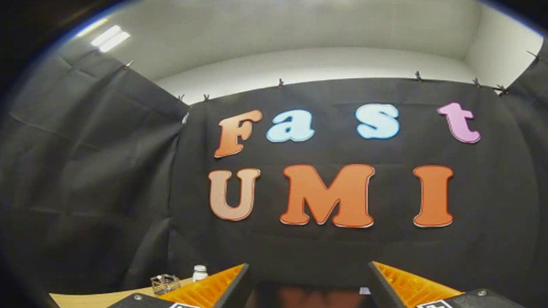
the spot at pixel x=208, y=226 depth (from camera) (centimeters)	99
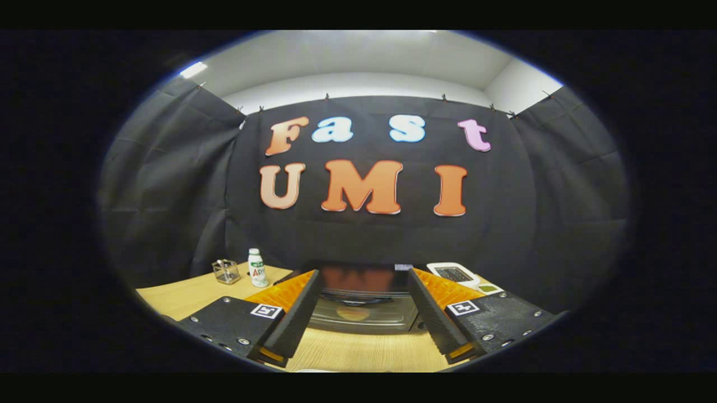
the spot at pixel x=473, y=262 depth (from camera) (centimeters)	77
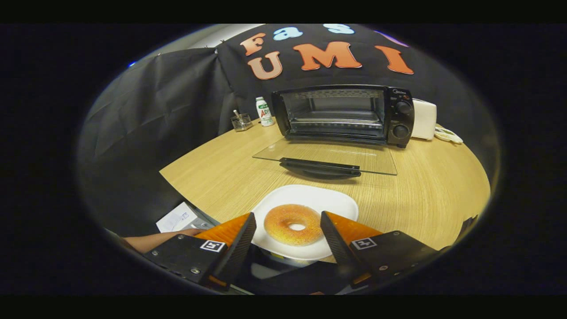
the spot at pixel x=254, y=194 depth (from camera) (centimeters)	27
